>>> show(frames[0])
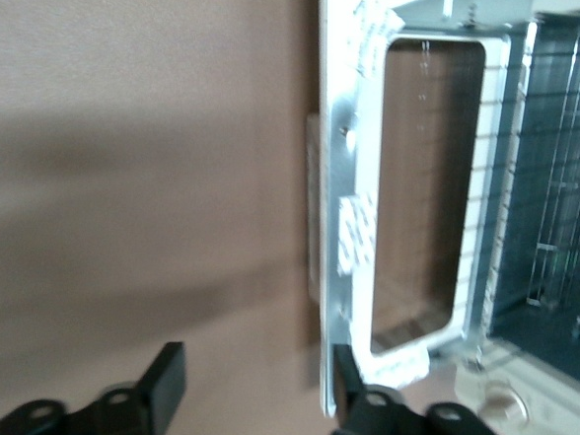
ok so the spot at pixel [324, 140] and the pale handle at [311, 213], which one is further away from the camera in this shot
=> the pale handle at [311, 213]
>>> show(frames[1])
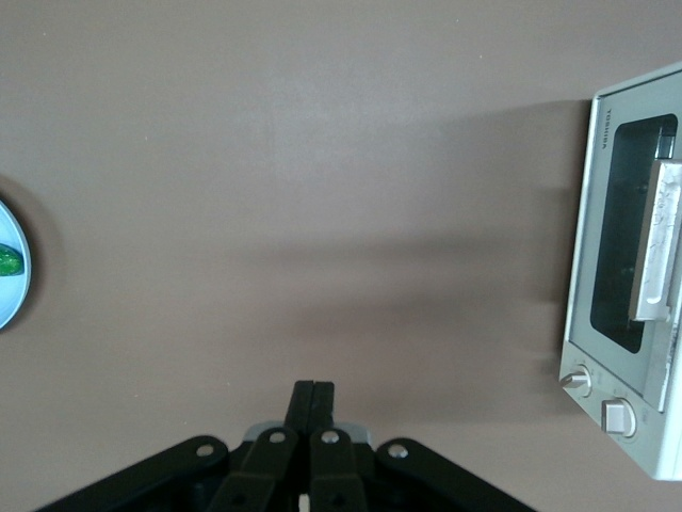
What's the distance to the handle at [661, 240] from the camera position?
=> 13.1 in
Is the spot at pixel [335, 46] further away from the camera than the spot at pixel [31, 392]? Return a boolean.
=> false
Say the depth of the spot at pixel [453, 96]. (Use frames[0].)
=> 12.0 in
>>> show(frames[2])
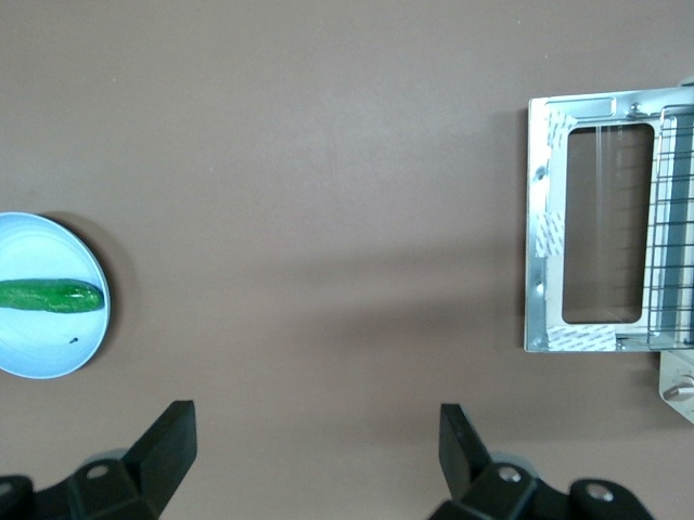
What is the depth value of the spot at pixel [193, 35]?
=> 19.7 in
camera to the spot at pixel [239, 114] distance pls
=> 20.1 in
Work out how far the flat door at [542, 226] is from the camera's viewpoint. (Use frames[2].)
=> 18.5 in
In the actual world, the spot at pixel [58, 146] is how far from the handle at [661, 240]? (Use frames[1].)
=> 25.7 in
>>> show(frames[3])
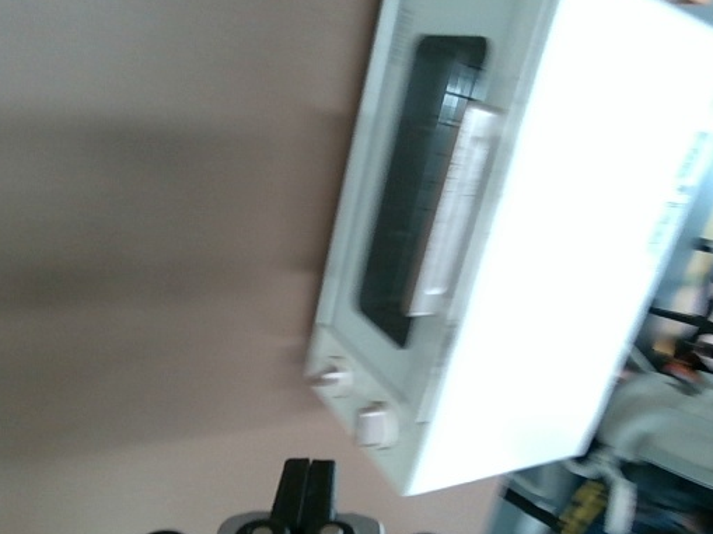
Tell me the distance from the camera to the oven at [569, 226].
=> 14.4 in
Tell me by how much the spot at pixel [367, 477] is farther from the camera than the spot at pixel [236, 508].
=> 3.8 in
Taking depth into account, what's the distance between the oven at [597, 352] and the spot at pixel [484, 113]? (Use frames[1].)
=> 12.0 in
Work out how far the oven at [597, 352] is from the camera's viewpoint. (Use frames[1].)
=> 17.9 in
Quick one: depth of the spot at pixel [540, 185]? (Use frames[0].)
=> 13.1 in
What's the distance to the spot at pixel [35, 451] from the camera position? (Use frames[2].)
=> 24.3 in
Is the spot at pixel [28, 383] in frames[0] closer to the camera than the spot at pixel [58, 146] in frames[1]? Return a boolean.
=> true
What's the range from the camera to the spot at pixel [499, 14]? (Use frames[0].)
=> 9.9 in
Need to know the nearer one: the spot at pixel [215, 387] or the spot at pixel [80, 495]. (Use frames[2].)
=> the spot at pixel [80, 495]
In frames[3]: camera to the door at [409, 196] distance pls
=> 16.3 in
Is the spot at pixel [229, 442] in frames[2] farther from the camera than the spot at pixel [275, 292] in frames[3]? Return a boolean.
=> true
